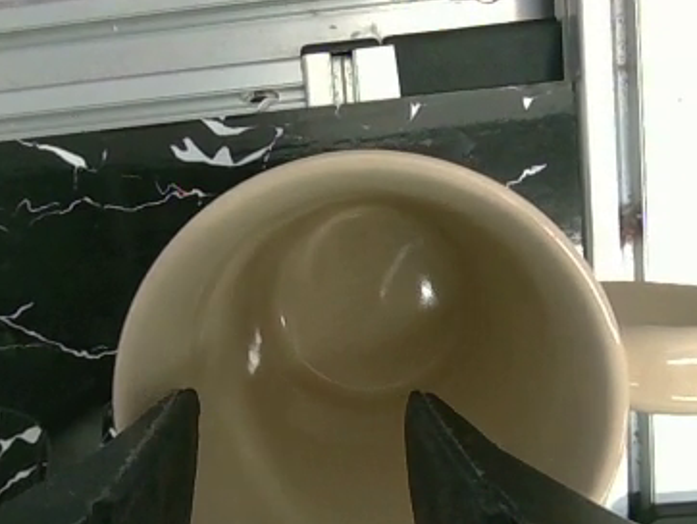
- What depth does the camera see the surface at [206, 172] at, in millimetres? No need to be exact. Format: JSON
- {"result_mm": 271}
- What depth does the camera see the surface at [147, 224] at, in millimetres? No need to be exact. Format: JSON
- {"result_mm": 272}
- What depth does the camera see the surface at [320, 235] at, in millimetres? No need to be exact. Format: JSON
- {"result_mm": 262}
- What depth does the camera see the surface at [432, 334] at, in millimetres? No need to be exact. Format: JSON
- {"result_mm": 263}
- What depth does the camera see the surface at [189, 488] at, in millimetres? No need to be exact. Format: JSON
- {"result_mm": 135}
